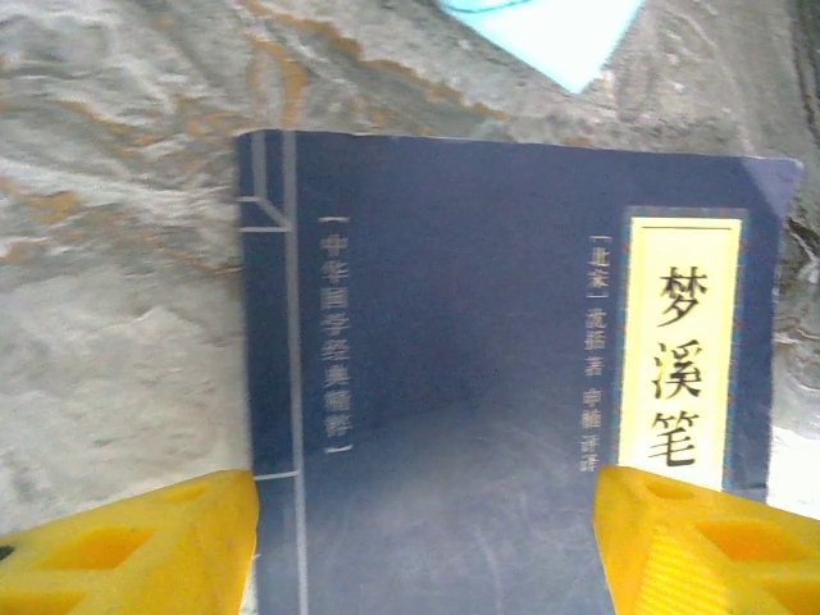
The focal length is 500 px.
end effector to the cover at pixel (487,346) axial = 2.6 centimeters
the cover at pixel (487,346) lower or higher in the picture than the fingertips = higher
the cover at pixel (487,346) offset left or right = right 1.4 centimeters
